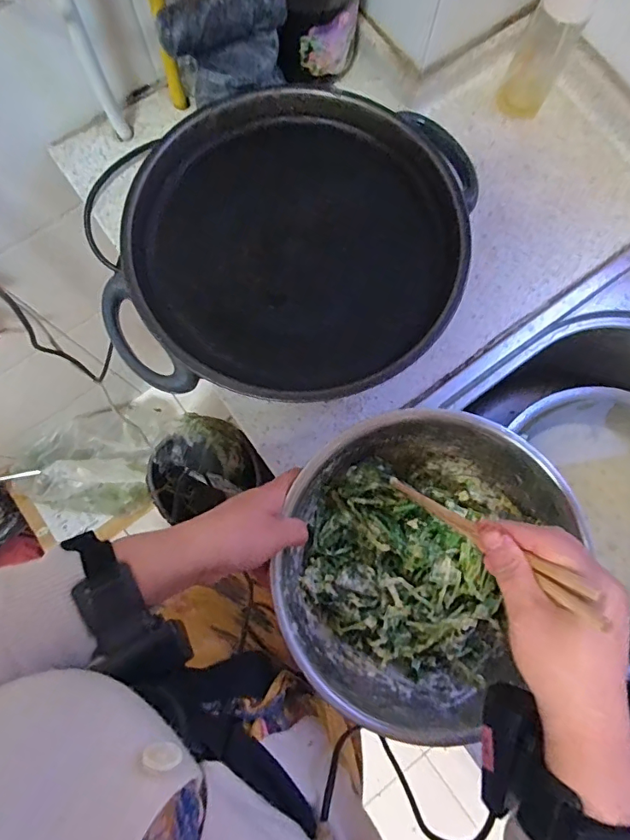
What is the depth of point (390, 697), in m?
0.379
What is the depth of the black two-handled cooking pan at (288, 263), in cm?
51.3
